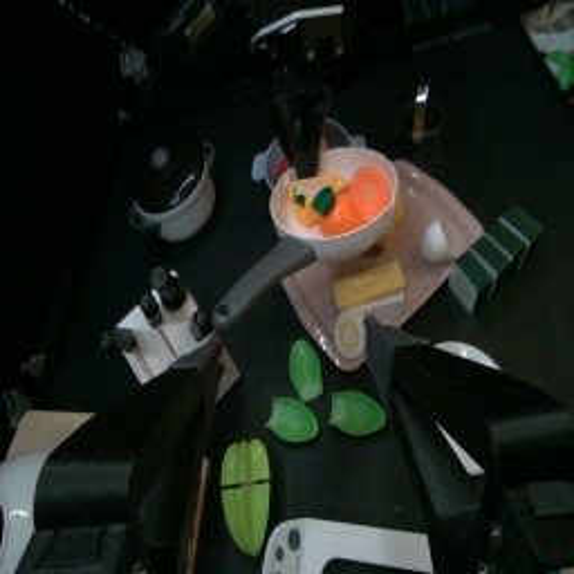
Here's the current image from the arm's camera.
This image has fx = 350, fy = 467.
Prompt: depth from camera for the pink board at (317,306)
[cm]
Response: Depth: 43.7 centimeters.

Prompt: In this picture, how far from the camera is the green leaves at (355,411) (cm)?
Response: Maybe 35.6 centimeters.

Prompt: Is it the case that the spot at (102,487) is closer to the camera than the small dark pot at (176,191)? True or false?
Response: True.

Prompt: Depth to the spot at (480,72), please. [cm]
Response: Somewhere near 55.3 centimeters.

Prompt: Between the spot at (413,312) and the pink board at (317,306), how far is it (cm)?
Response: Best guess: 11.3 centimeters.

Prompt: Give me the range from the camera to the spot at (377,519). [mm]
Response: Close to 318 millimeters.

